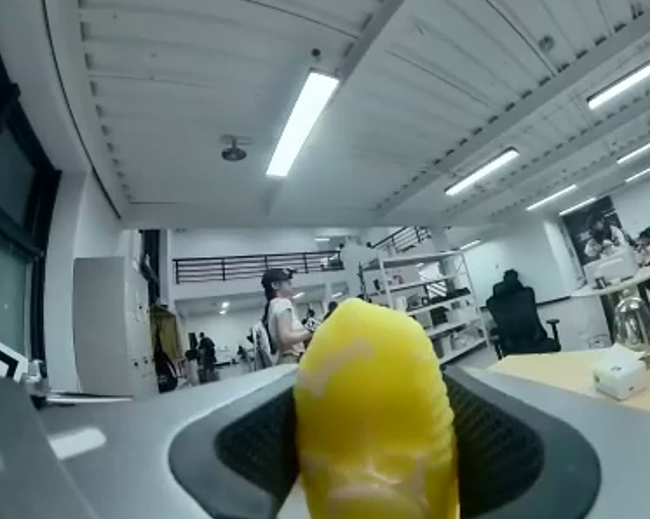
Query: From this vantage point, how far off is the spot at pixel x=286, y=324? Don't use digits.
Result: One hundred seventy-nine centimetres.
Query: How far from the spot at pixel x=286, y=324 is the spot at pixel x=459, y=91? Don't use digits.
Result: Two hundred forty-seven centimetres.
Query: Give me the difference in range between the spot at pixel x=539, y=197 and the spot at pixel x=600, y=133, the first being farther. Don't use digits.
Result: One hundred sixty-three centimetres.
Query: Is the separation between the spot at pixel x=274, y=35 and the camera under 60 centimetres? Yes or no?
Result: No.
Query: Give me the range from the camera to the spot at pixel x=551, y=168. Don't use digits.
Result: Three hundred twenty centimetres.
